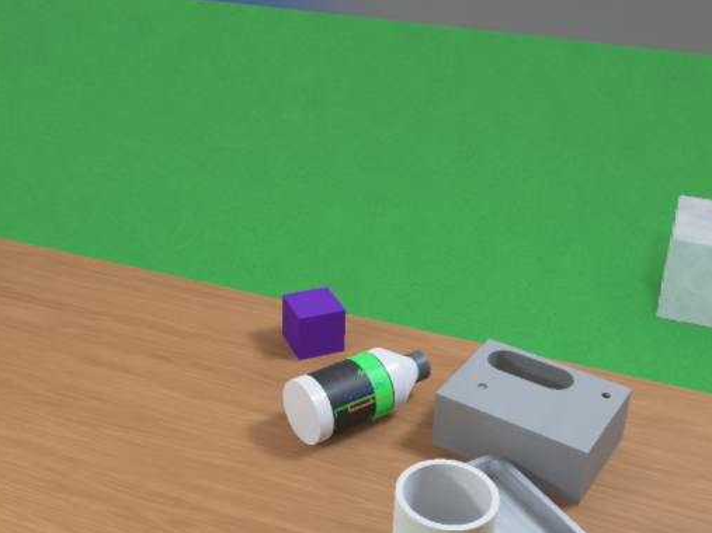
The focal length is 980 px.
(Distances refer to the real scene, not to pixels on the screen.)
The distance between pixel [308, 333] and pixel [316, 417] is 156mm.
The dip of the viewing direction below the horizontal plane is 29 deg.
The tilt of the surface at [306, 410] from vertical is 0 deg.
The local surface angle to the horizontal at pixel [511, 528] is 0 deg.
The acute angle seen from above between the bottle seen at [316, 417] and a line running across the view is 36 deg.
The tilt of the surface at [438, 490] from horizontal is 90 deg.
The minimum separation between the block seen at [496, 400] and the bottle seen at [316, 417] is 36mm.
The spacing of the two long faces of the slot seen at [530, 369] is 37mm.
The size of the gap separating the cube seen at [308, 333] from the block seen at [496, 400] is 150mm.
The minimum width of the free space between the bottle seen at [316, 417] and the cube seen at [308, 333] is 70mm.
